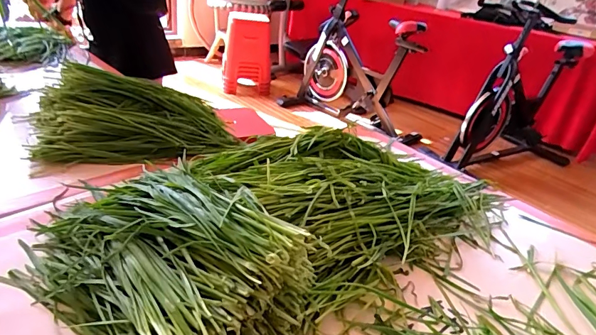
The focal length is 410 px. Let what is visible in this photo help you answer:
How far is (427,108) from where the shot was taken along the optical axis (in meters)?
2.80

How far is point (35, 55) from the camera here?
100.3 centimetres

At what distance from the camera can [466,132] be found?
2.25 meters

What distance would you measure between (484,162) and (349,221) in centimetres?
231.0

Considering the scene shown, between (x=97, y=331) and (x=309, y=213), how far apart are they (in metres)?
0.25

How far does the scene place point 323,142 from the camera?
2.159 feet

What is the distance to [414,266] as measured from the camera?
532 millimetres

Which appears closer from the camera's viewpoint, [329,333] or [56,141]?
[329,333]

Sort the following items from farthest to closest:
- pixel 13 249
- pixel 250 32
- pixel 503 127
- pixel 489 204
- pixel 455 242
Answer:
pixel 250 32
pixel 503 127
pixel 489 204
pixel 455 242
pixel 13 249

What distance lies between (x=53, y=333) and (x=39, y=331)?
1.4 cm

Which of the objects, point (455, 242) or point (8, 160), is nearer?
point (455, 242)

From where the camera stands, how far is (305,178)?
565 millimetres

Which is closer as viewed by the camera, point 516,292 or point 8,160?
point 516,292

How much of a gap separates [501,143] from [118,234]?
8.639ft

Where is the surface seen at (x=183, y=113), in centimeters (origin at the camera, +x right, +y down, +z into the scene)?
(-21.2, -9.9, 75.7)

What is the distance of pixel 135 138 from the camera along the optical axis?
0.68 metres

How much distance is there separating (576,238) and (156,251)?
0.62 metres

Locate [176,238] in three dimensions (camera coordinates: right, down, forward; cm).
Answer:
(-12.1, 7.1, 40.7)

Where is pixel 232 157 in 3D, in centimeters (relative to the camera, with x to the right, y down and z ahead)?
(-9.9, -1.5, 61.6)

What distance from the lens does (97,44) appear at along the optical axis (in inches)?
53.15

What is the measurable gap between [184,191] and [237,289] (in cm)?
14.2

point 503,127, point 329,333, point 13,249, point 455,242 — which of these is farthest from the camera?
point 503,127

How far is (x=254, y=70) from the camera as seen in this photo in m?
2.86
